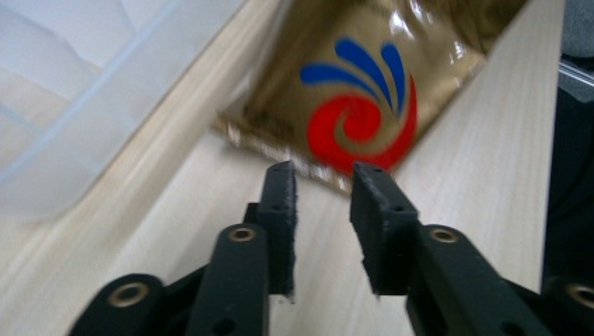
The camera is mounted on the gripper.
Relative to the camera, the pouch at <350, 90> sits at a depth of 16.0 cm.
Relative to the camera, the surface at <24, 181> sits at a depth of 11.0 cm.
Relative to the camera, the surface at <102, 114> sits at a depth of 12.8 cm.
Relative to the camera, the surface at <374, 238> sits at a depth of 7.7 cm.
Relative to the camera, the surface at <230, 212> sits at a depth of 14.9 cm.
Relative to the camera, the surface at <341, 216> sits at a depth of 15.5 cm.
